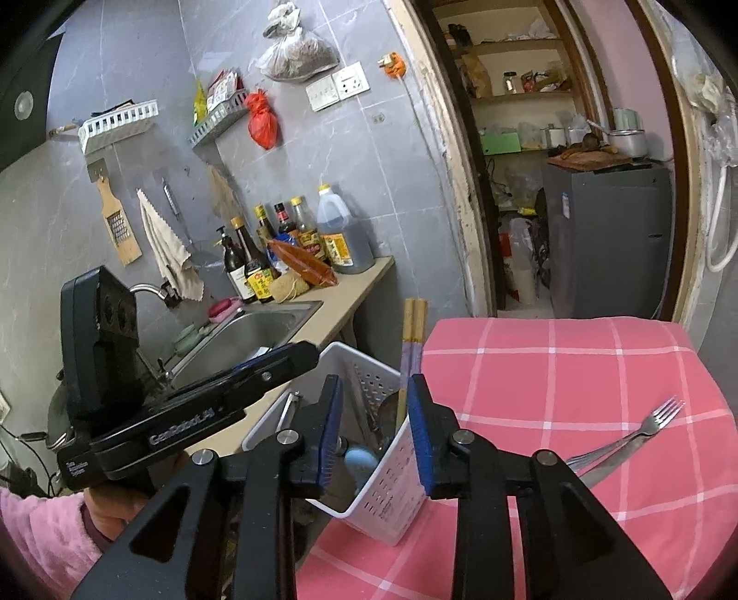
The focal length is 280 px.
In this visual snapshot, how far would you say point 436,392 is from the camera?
0.358 metres

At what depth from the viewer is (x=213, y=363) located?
0.725 metres

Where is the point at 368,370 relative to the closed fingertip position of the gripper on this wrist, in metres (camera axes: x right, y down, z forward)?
(-0.003, 0.012, 0.094)

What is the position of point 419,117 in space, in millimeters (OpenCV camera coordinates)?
(114, -445, 541)

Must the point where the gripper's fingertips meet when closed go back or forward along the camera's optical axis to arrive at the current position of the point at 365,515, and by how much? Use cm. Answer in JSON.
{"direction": "forward", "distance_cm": 2.1}

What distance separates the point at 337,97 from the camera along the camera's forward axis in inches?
22.26

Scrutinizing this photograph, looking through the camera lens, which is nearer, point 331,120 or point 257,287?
point 331,120

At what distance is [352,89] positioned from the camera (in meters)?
0.543

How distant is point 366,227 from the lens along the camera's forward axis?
30.62 inches

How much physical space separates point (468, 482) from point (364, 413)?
0.624 ft

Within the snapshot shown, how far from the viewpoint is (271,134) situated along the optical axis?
2.139 ft

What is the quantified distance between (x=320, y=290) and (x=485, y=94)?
5.374 feet

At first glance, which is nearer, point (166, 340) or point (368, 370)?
point (368, 370)

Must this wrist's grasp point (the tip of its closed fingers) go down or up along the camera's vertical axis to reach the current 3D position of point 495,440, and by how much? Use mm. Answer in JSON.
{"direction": "down", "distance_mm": 107}

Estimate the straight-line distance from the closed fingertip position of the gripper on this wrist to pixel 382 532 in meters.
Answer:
0.149

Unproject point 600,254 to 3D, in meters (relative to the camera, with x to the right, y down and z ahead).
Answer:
(0.876, -0.212, 0.805)

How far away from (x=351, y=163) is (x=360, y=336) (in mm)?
609

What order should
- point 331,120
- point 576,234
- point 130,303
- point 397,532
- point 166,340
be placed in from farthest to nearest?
point 576,234, point 166,340, point 331,120, point 397,532, point 130,303

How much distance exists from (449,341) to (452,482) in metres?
0.376

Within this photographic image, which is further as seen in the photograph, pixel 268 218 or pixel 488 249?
pixel 268 218

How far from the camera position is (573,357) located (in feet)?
0.966

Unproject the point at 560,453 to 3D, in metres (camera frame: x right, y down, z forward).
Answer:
(0.198, 0.150, 0.221)

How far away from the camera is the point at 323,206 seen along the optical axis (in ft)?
2.338

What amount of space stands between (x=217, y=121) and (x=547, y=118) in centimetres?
183.2

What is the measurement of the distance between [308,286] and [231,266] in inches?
10.59

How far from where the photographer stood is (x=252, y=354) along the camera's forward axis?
79.7 centimetres

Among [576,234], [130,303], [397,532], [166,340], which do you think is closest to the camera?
[130,303]
